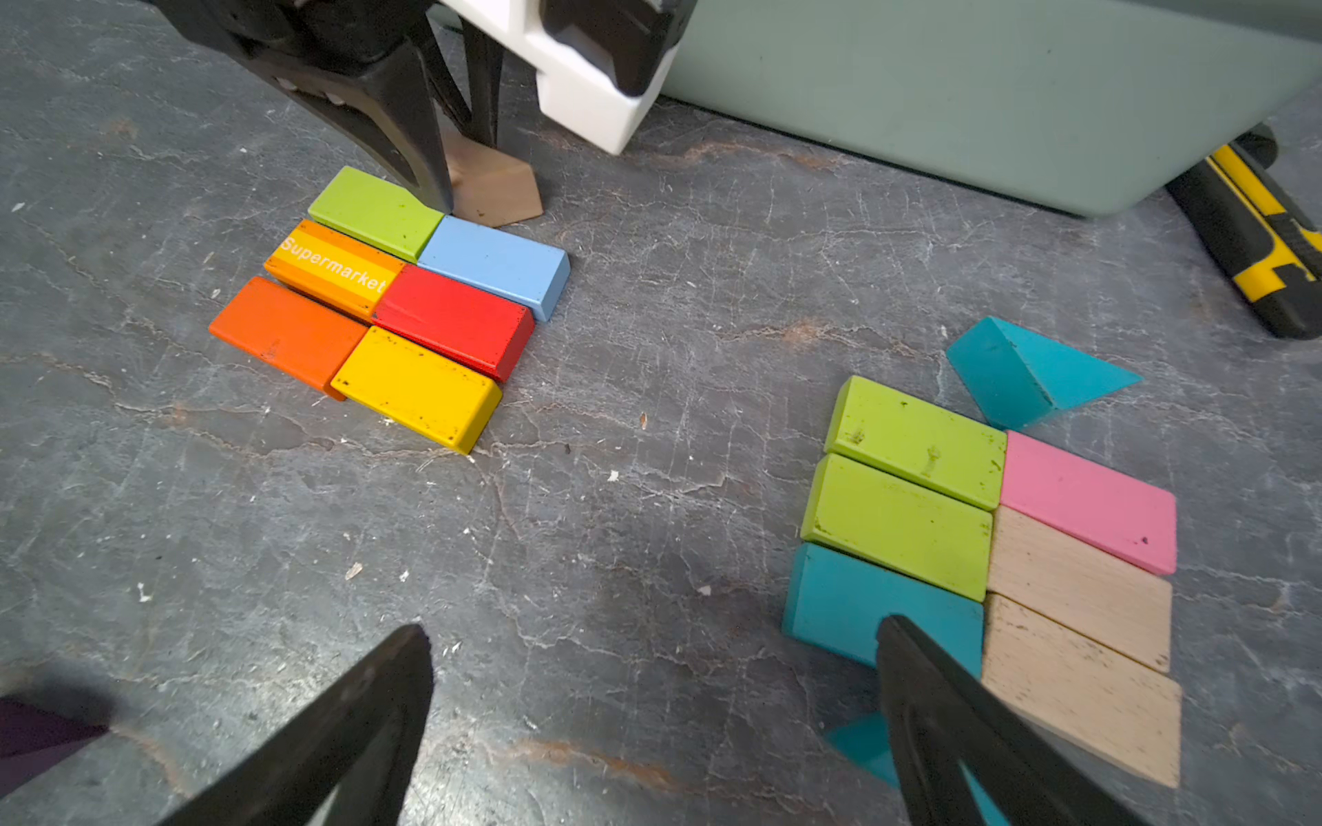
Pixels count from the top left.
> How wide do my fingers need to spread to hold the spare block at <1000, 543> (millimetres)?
30 millimetres
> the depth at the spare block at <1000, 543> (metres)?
0.163 metres
